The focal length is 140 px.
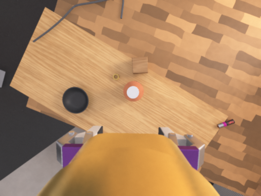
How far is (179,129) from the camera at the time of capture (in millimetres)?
466

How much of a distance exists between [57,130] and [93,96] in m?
1.217

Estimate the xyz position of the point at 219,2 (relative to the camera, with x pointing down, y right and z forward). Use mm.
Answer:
(-285, 264, 414)

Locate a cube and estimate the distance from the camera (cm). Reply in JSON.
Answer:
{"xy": [139, 65], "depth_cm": 40.4}

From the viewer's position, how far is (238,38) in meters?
0.422

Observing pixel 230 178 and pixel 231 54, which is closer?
pixel 231 54

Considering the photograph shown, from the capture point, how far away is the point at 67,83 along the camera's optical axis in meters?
0.470

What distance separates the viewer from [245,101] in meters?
0.443

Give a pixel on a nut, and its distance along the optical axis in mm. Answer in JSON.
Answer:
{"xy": [113, 77], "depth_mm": 448}

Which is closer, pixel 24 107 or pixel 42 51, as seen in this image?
pixel 42 51

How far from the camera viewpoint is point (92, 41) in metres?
0.449

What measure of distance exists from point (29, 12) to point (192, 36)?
1.585 meters

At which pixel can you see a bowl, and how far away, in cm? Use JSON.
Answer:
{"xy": [75, 100], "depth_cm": 47.1}

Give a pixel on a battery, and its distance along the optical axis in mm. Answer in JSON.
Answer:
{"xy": [225, 123], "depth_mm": 441}

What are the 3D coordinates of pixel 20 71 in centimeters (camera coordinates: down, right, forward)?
(-9.1, -37.4, 47.5)

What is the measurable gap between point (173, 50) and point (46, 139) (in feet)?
5.138

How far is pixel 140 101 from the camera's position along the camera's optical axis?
46.3 centimetres

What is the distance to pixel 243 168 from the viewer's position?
1.539ft

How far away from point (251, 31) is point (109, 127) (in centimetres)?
53.1

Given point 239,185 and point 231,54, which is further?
point 239,185

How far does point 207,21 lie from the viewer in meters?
0.422

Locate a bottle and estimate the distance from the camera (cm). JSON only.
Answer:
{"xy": [133, 91], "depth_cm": 34.1}
